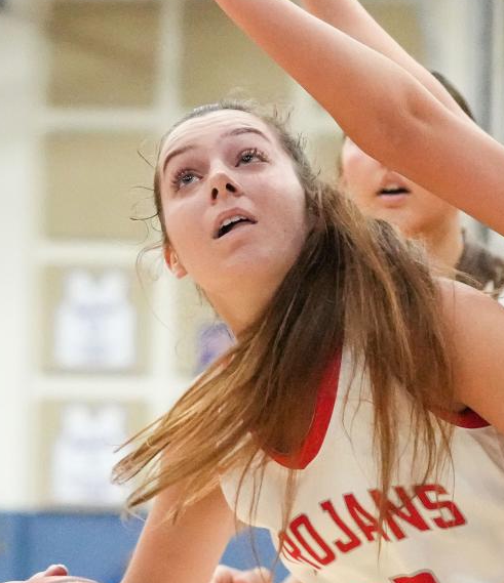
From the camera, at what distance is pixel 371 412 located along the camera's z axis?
89.1 inches

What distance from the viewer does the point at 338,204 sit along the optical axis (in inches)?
96.5

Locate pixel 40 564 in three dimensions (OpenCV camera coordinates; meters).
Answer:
(-1.93, 2.50, 13.93)

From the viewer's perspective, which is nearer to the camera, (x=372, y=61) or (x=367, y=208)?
(x=372, y=61)

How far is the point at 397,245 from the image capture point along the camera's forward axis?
2.41 m

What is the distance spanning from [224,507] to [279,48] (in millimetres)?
941

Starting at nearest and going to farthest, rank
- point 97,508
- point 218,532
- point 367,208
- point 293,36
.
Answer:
point 293,36 < point 218,532 < point 367,208 < point 97,508

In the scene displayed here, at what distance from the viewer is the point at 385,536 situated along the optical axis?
7.50 feet

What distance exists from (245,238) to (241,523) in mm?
572

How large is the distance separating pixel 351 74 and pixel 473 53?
5.60m

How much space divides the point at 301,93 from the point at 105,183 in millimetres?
2043

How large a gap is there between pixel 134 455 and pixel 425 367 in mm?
567

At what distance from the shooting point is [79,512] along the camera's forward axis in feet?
45.9

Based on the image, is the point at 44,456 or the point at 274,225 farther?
the point at 44,456

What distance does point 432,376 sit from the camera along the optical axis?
2.20 m

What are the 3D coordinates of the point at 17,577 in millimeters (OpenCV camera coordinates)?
(-2069, 2533, 13470)

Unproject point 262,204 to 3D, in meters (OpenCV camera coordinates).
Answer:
(0.02, -0.14, 2.40)

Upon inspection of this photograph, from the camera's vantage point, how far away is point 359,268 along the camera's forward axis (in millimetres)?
2322

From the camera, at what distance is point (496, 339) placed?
85.6 inches

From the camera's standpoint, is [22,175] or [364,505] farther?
[22,175]

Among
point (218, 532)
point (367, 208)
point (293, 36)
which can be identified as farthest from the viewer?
point (367, 208)

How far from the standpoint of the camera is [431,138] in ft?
6.77

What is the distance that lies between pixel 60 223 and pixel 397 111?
1256 cm
